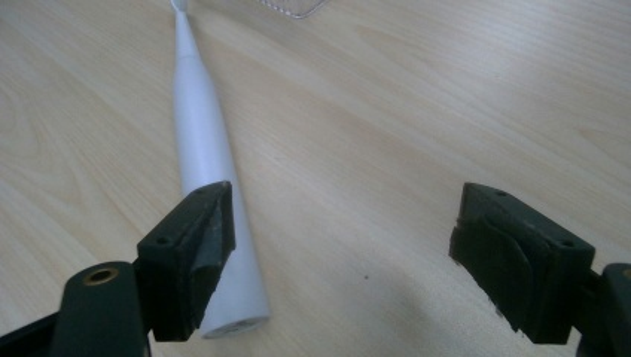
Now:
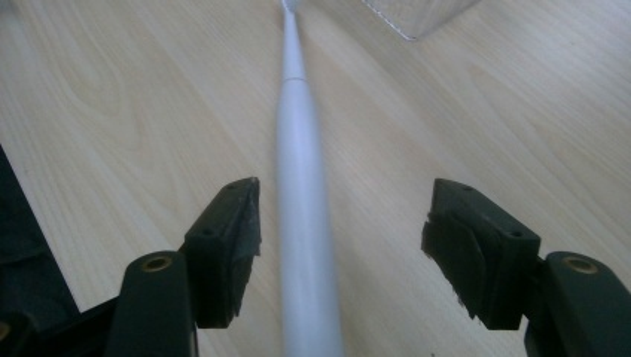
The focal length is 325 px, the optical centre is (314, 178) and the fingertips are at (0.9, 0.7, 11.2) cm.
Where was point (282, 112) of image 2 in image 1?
[176, 90]
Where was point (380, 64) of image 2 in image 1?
[274, 41]
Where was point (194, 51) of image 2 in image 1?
[93, 63]
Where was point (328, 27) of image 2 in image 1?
[221, 21]
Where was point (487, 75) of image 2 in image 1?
[374, 30]
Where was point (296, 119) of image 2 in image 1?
[192, 90]
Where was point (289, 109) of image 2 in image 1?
[183, 85]
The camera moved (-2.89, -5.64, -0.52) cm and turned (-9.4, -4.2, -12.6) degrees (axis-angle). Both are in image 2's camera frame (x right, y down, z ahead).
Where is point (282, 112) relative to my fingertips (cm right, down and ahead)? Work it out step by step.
In image 1: (176, 90)
Lens distortion: small
With the camera's turn undone = (176, 90) rotated by (9.4, 4.2, 12.6) degrees = (224, 6)
Shift in y = 6 - 112 = -106 px
Pixels from centre = 6 - 178 = -172 px
Depth = (focal length · move down - pixels from centre · move ahead) / shift = (325 · (-5.64) - (-172) · (-0.52)) / (-106) = (-1833 - 89.44) / (-106) = -1922.44 / (-106) = 18.1 cm
Right of the camera = (x - centre x) · depth / focal length = (282 - 314) · 18.1 / 325 = -1.8 cm
Down from the camera = (y - centre y) · depth / focal length = (112 - 178) · 18.1 / 325 = -3.7 cm
Offset = (right, down, depth) - fingertips = (-1.8, -3.7, 18.1) - (0.9, 0.7, 11.2) = (-2.7, -4.4, 6.9) cm
Is that point where the fingertips would close? no
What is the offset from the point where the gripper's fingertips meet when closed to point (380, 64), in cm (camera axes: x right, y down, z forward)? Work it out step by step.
In image 1: (274, 41)
Lens distortion: small
With the camera's turn undone = (274, 41) rotated by (9.4, 4.2, 12.6) degrees = (335, -30)
Shift in y = -30 - 64 = -94 px
Pixels from centre = -30 - 178 = -208 px
Depth = (focal length · move down - pixels from centre · move ahead) / shift = (325 · (-5.64) - (-208) · (-0.52)) / (-94) = (-1833 - 108.16) / (-94) = -1941.16 / (-94) = 20.7 cm
Right of the camera = (x - centre x) · depth / focal length = (380 - 314) · 20.7 / 325 = 4.2 cm
Down from the camera = (y - centre y) · depth / focal length = (64 - 178) · 20.7 / 325 = -7.3 cm
Offset = (right, down, depth) - fingertips = (4.2, -7.3, 20.7) - (0.9, 0.7, 11.2) = (3.3, -8.0, 9.5) cm
Is that point where the fingertips would close? no
